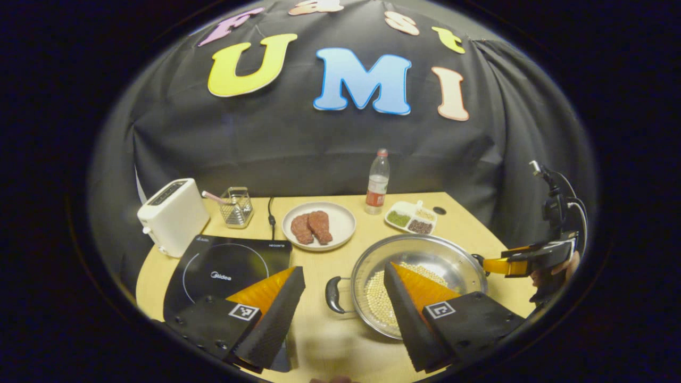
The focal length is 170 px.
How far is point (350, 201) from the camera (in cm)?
61.9
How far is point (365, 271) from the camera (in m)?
0.298
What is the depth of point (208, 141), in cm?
45.1
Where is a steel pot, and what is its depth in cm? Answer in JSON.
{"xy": [417, 249], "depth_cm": 34.5}
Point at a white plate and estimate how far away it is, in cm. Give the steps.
Location: (341, 218)
Opposite edges: (281, 226), (355, 226)
Apparent size = 355 − 281 = 74 px
Actual size ≈ 20.8 cm
Depth = focal length × actual size ÷ apparent size = 170 × 20.8 ÷ 74 = 47.8 cm
